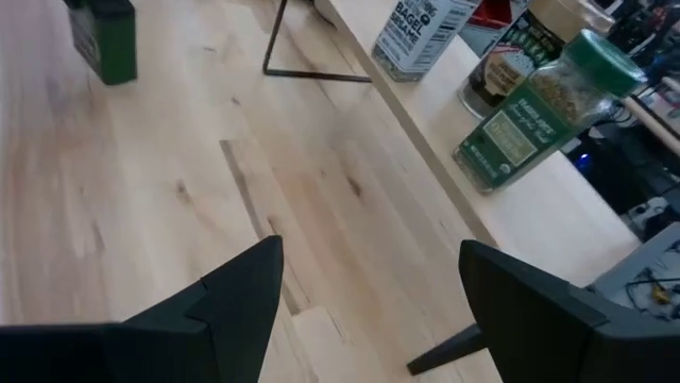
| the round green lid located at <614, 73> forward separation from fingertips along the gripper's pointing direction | 95 mm |
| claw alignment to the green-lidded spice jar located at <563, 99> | Right by 117 mm, up by 38 mm |
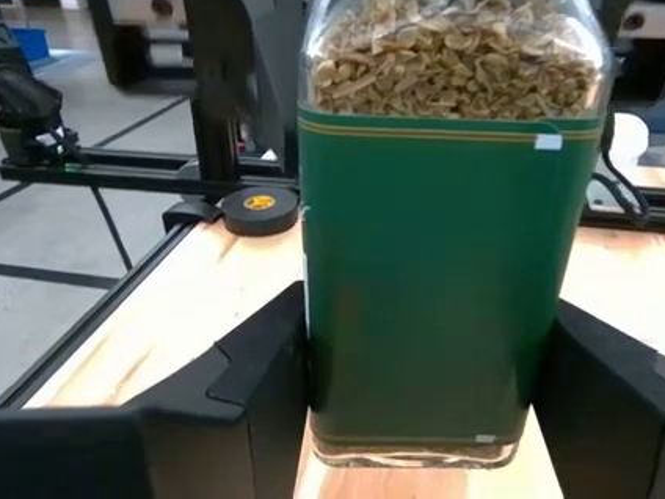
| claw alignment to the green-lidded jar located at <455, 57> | Right by 0 mm, up by 52 mm |
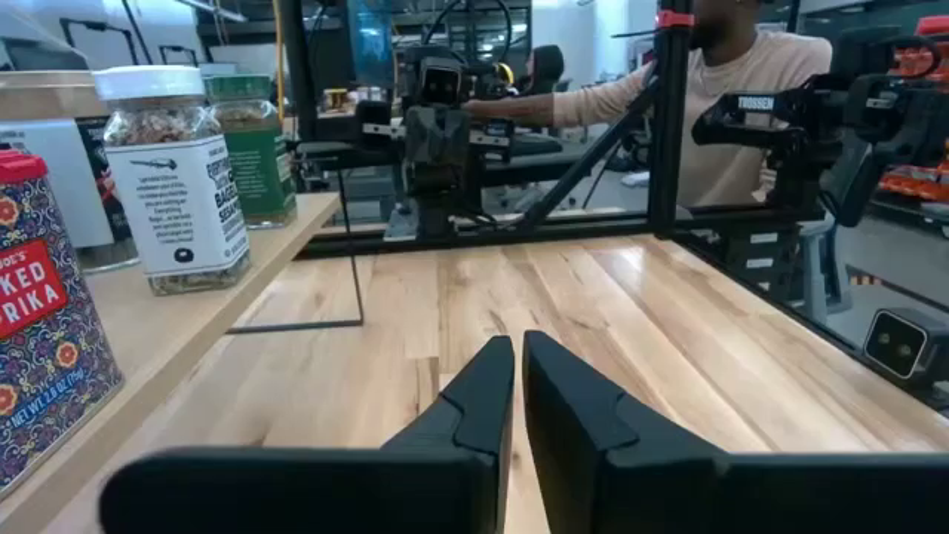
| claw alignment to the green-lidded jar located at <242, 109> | Left by 186 mm, up by 48 mm |
